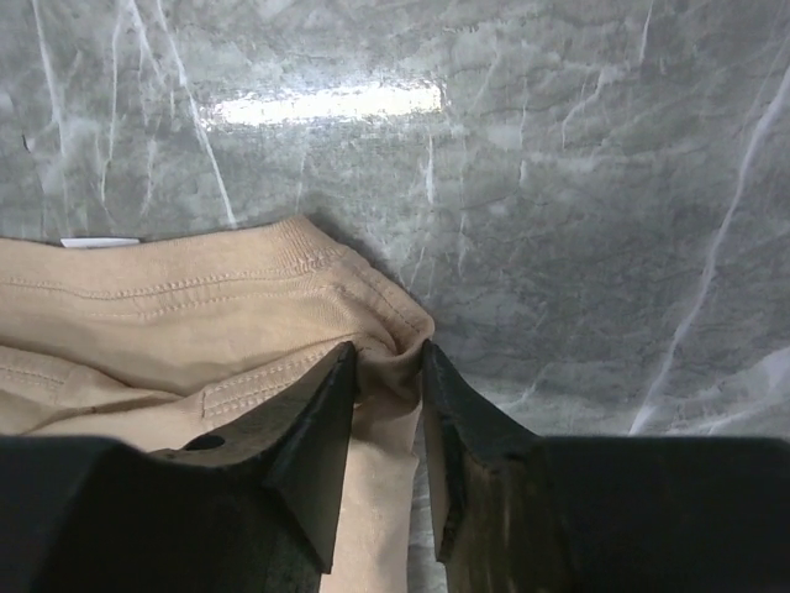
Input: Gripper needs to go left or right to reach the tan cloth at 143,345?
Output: left
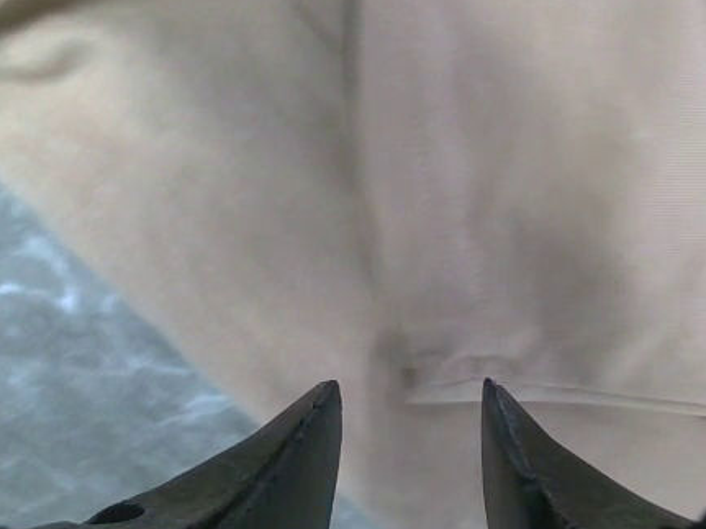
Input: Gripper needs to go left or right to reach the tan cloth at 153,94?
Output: left
